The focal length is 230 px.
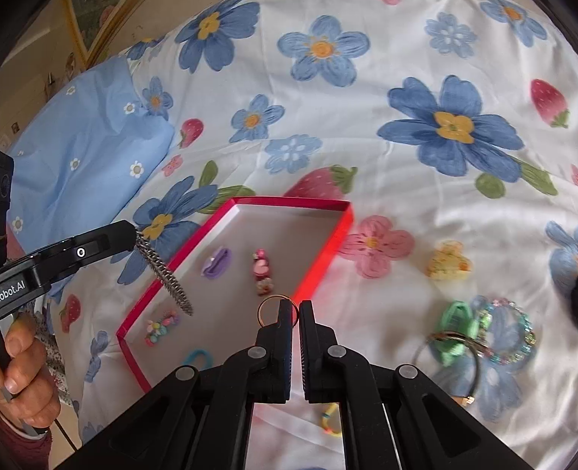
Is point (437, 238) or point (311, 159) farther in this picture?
point (311, 159)

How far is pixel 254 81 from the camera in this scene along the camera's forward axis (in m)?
0.452

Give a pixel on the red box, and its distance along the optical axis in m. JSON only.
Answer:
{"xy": [327, 247], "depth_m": 0.217}

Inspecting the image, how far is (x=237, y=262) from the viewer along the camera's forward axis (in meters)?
0.292

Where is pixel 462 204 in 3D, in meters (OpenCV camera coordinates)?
(0.204, -0.039, 0.217)

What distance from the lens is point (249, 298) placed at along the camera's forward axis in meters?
0.240

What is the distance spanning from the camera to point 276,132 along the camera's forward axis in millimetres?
466

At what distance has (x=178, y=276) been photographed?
1.024 ft

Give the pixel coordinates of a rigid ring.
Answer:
(272, 302)

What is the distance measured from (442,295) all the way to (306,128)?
0.394 m

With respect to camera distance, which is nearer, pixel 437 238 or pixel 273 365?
pixel 273 365

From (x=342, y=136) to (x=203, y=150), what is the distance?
358mm

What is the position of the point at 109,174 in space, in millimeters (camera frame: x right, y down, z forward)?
(-524, -184, 513)

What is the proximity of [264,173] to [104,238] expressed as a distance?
13.70 inches

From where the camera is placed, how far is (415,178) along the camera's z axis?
271mm

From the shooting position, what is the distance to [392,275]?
0.672 ft

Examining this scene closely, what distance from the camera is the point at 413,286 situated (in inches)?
7.42

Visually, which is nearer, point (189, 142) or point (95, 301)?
point (95, 301)

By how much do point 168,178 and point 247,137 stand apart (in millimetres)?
243
